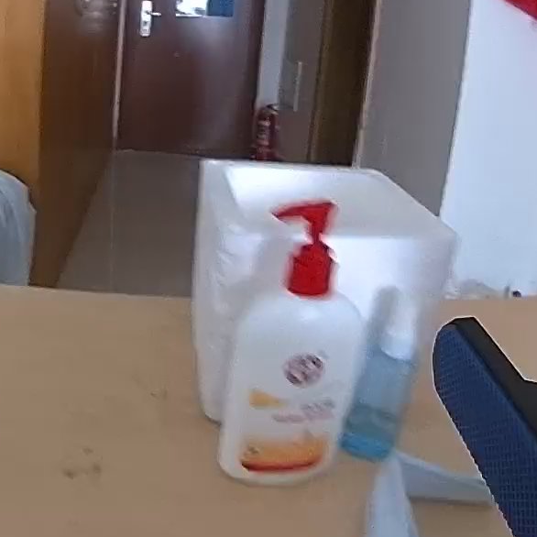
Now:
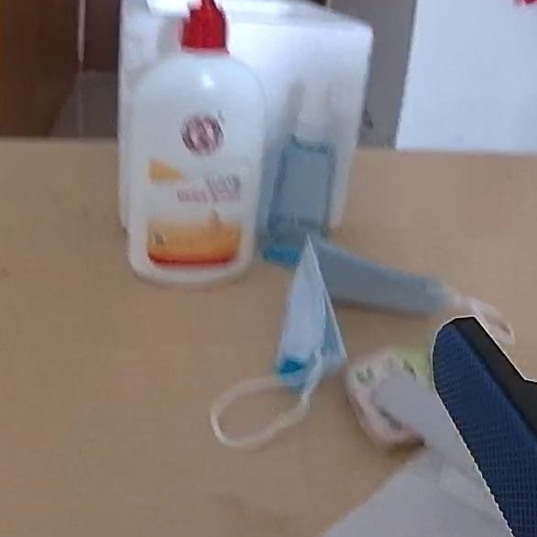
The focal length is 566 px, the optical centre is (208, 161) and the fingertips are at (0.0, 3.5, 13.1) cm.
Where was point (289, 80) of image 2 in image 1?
[376, 289]
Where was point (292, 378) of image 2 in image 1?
out of view
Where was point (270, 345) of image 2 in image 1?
out of view
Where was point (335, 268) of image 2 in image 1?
[415, 477]
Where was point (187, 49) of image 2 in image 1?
[293, 293]
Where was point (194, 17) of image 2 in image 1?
[300, 260]
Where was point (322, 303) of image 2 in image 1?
[405, 521]
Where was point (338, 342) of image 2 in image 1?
out of view
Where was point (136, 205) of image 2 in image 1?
[233, 419]
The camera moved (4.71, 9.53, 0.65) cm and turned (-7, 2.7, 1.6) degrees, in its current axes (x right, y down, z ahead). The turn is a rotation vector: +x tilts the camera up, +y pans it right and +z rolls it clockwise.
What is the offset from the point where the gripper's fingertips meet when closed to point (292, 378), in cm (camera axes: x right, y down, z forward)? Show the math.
Match in image 1: out of view, so can't triangulate
Depth by eye: about 26.5 cm
Right of the camera: about 4.2 cm
Down from the camera: about 10.8 cm
Offset = (right, down, depth) - fingertips = (4.2, 10.8, 26.5) - (0.0, 3.5, 13.1) = (4.2, 7.3, 13.4) cm
Is that point where the fingertips would close? no
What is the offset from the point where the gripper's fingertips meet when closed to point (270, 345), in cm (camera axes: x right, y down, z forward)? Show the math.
Match in image 1: out of view, so can't triangulate
Depth by eye: about 30.5 cm
Right of the camera: about 3.5 cm
Down from the camera: about 10.4 cm
Offset = (right, down, depth) - fingertips = (3.5, 10.4, 30.5) - (0.0, 3.5, 13.1) = (3.5, 6.9, 17.4) cm
Is that point where the fingertips would close? no
